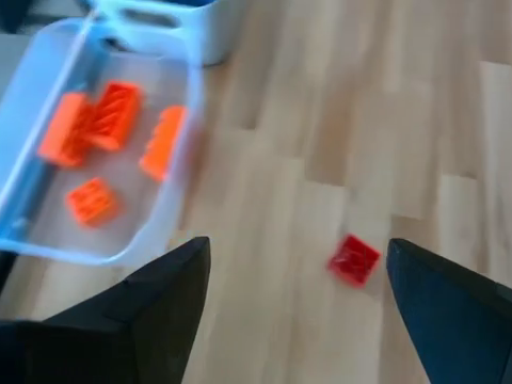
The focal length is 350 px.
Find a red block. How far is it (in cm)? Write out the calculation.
Location: (353, 260)
Edges: (343, 278), (365, 244)
Span in the image = √((365 - 343)² + (278 - 244)²) = 40 px
Physical span ≈ 3.3 cm
Distance from the camera = focal length · physical span / span in the image = 350 · 3.3 / 40 = 28.9 cm
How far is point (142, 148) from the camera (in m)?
0.34
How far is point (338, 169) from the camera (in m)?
0.33
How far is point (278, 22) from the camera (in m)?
0.40
